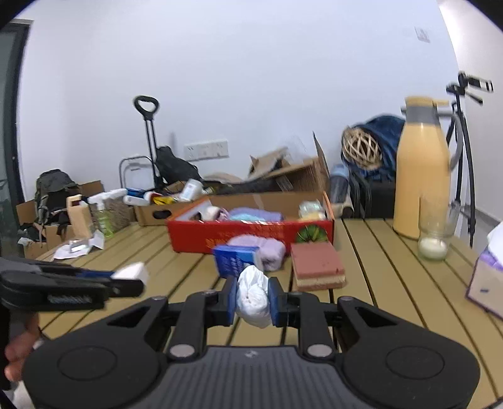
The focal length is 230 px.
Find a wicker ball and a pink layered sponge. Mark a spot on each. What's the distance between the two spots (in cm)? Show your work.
Wicker ball: pixel (361, 147), depth ≈ 87.0 cm
Pink layered sponge: pixel (315, 266), depth ≈ 31.9 cm
Difference in the image plane ≈ 53.7 cm
Depth difference = 87.0 − 31.9 = 55.1 cm
Distance = √(difference in the image plane² + depth difference²) = √(53.7² + 55.1²) = 76.9 cm
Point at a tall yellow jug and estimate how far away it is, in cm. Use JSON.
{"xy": [423, 176], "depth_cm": 37.1}
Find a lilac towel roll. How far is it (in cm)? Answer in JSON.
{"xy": [267, 249], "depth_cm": 37.5}
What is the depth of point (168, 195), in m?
0.74
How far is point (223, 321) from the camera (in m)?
0.09
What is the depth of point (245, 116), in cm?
108.9
